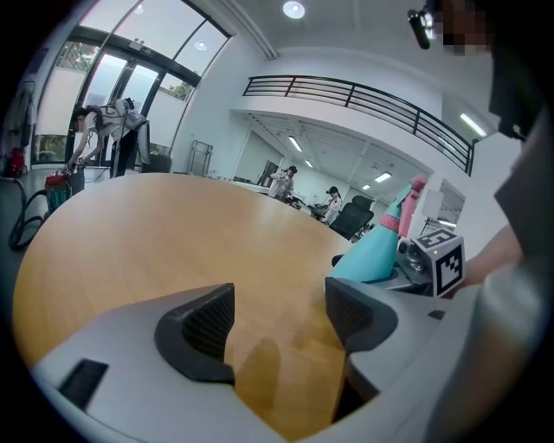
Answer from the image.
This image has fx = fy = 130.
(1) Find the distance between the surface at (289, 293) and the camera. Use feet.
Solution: 0.6 feet
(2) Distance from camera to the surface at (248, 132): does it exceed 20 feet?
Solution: No
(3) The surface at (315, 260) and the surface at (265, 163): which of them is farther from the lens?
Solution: The surface at (265, 163)
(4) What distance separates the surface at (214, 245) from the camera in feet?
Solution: 0.7 feet
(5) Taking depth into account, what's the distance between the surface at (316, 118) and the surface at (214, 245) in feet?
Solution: 9.3 feet
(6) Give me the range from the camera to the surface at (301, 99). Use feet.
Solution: 6.9 feet
